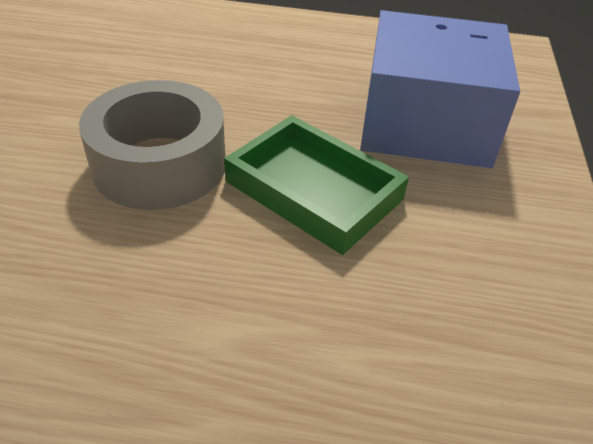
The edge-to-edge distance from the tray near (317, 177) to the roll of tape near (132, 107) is 0.4 cm.
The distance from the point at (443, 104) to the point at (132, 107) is 25.9 cm.
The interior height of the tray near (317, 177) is 1.7 cm.
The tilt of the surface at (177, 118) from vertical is 0 deg.
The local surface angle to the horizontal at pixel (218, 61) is 0 deg.
